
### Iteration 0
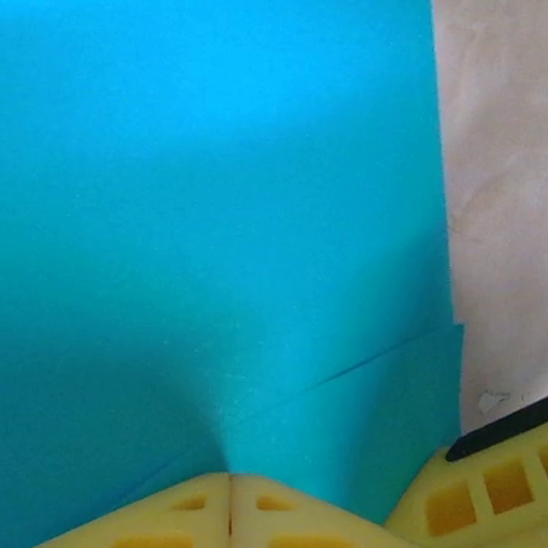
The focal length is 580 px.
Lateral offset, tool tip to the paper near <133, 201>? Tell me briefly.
For the paper near <133, 201>: 1.4 centimetres to the left.


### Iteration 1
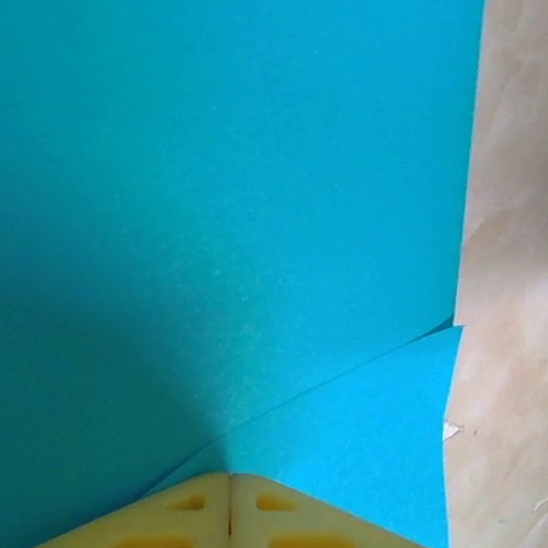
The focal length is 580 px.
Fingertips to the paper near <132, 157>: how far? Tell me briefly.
5.7 centimetres in a straight line.


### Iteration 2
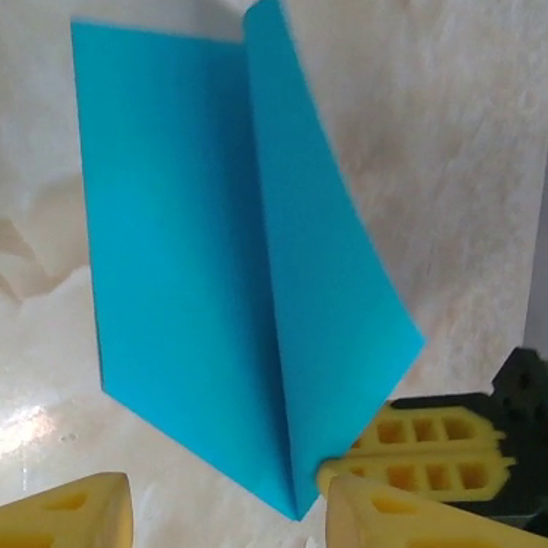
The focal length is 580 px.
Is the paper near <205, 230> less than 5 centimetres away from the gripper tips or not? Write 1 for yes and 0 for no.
0

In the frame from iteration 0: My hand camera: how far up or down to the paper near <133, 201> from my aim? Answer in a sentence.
Moving 4.8 centimetres up aligns it.

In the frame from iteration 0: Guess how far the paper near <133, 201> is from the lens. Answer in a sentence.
I'd say 8.1 centimetres.

